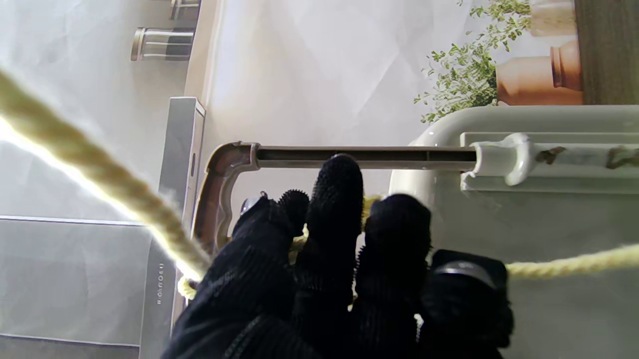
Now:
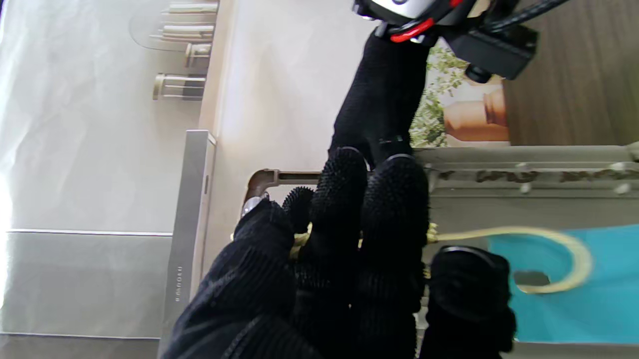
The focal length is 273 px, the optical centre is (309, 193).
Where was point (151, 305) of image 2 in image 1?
[129, 308]
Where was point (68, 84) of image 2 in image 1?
[36, 44]
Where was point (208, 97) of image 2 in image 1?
[197, 56]
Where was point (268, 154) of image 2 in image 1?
[264, 125]
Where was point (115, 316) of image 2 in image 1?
[89, 318]
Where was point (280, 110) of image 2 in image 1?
[284, 72]
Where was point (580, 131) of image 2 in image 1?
out of view
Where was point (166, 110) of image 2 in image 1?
[147, 74]
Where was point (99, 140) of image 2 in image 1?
[71, 111]
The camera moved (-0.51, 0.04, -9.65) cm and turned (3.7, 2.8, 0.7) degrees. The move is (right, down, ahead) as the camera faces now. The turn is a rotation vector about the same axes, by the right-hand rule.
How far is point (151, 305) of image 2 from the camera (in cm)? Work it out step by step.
Same point in image 1: (129, 308)
Lens distortion: small
Corrected for the turn = (129, 308) rotated by (-3.7, -2.8, -0.7) degrees = (105, 336)
Shift in x = 105 - 151 = -46 px
Pixels from centre = 105 - 309 = -204 px
Depth = (focal length * move right - pixels from centre * move ahead) / shift = (273 * (-0.51) - (-204) * (-9.65)) / (-46) = (-139.23 - 1968.6) / (-46) = -2107.83 / (-46) = 45.8 cm
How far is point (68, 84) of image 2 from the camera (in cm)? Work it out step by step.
Same point in image 1: (36, 44)
Lens distortion: too large to triangulate
Depth ≈ 54.6 cm
